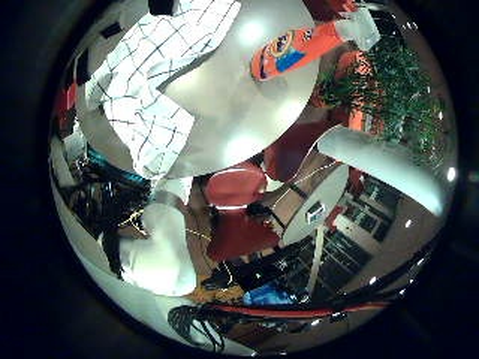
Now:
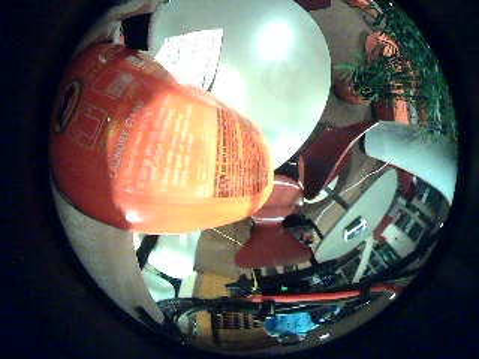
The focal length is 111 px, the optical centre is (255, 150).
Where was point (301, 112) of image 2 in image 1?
[289, 101]
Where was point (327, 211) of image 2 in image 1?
[282, 199]
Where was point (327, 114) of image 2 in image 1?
hidden
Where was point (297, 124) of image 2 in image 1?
[283, 111]
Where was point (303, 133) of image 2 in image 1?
[287, 120]
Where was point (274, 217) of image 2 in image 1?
[238, 205]
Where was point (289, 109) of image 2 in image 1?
[280, 96]
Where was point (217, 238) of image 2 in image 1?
hidden
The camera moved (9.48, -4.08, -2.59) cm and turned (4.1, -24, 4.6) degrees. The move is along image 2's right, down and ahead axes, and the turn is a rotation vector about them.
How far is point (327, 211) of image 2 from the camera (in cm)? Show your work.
In image 1: (282, 199)
Lens distortion: too large to triangulate
Depth by eye ≈ 167.5 cm
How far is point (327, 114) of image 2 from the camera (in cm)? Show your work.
In image 1: hidden, so can't triangulate
Depth by eye ≈ 124.3 cm
